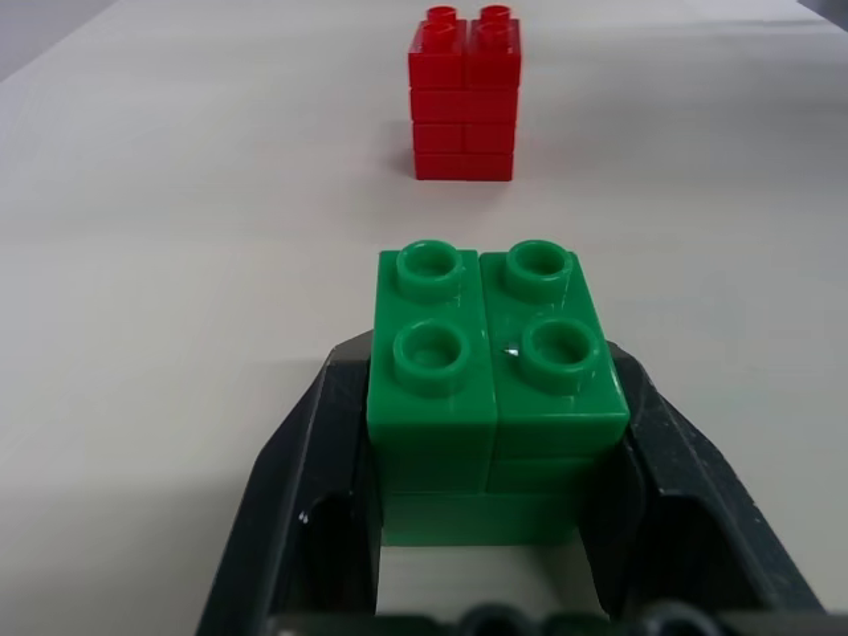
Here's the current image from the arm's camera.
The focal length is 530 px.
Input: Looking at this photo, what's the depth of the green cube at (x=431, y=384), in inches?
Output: The camera is 2.5 in from the green cube at (x=431, y=384).
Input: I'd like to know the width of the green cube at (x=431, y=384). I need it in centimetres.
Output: Looks like 1.5 cm.
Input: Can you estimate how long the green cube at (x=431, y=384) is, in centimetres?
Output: 3.7 cm end to end.
